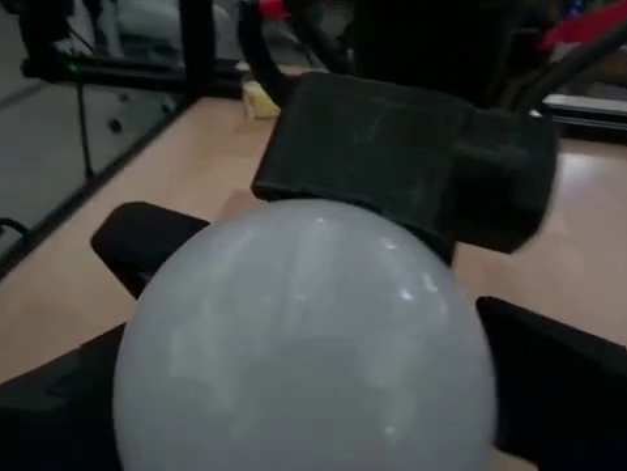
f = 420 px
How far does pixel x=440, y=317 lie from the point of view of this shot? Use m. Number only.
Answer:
0.07
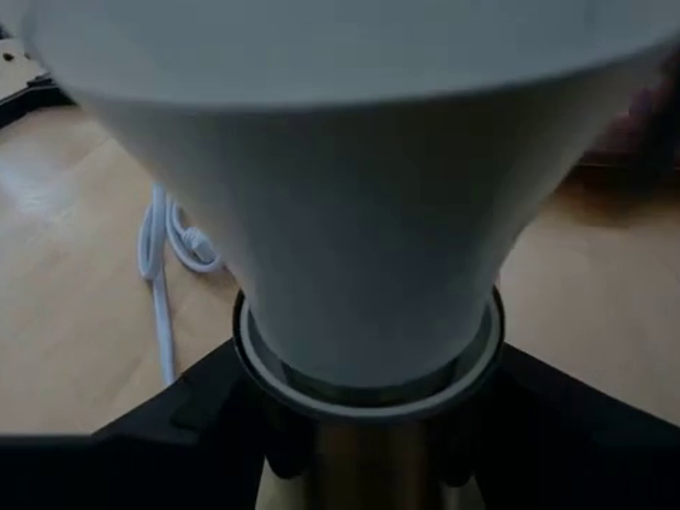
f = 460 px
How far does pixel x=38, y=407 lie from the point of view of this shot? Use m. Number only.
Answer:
0.16
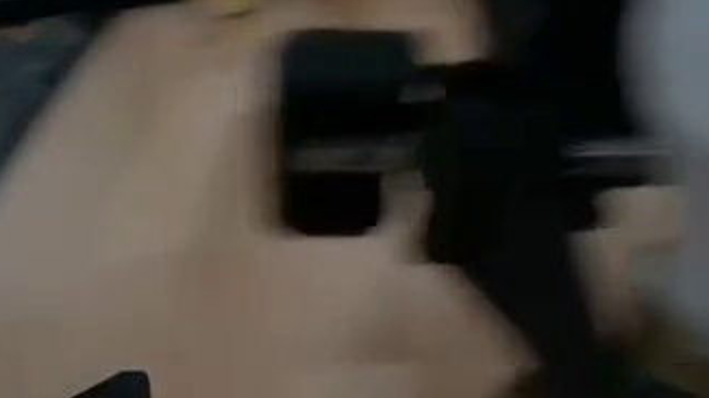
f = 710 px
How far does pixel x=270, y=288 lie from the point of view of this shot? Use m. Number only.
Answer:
0.28
